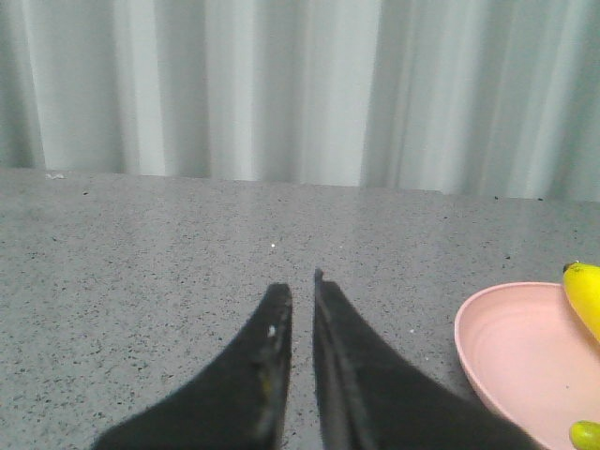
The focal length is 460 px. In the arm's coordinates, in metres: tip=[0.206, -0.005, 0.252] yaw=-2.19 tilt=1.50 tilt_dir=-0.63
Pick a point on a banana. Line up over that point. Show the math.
Banana: at (582, 277)
Spot straight below the gripper: (299, 337)
Gap right in the picture ≈ 0.231 m
Gap up in the picture ≈ 0.209 m
Picture right, in the arm's axes = (cos(yaw), sin(yaw)) = (cos(-2.19), sin(-2.19)) = (-0.580, -0.814)
Picture up, in the arm's axes = (-sin(yaw), cos(yaw)) = (0.814, -0.580)
Move = gap right * picture right + gap up * picture up = 0.231 * (-0.580, -0.814) + 0.209 * (0.814, -0.580) = (0.036, -0.309) m
New position = tip + move = (0.206, -0.005) + (0.036, -0.309) = (0.242, -0.314) m
Distance to move = sqrt(0.036^2 + (-0.309)^2) = 0.311 m
Already lined up (within 0.02 m)? 0.311 >= 0.02, so no
